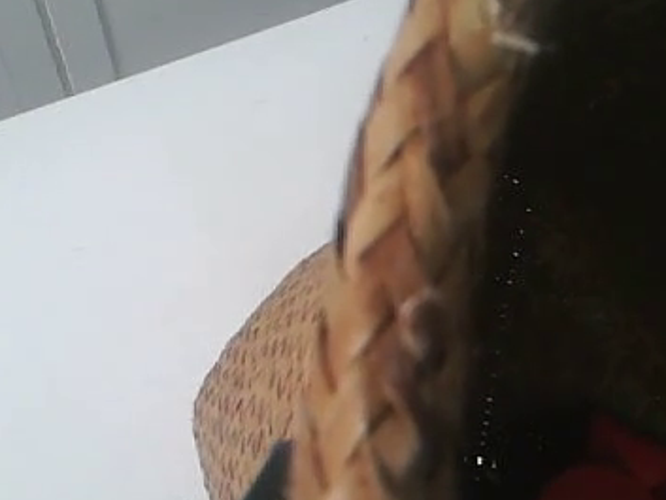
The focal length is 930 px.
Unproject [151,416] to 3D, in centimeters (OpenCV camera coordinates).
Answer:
(-9.9, 9.1, 50.8)

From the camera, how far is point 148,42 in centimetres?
72.9

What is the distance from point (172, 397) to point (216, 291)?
79 millimetres

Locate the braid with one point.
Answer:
(393, 323)

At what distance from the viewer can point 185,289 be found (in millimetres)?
571

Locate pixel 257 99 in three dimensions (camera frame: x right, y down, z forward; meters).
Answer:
(-0.057, -0.114, 0.702)

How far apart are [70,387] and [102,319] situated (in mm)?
50

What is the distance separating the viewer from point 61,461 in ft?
1.61

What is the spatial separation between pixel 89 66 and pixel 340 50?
0.641 ft

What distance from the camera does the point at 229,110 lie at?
2.278 feet

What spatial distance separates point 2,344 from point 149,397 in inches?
3.91

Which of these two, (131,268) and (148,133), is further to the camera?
(148,133)

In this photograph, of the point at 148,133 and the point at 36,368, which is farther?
the point at 148,133

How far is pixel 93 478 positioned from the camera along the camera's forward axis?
1.585 feet

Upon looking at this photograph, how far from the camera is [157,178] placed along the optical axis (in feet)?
2.11

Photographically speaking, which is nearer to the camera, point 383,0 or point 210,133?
point 210,133

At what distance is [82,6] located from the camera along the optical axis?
0.68m

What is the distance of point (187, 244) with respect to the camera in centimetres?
59.7
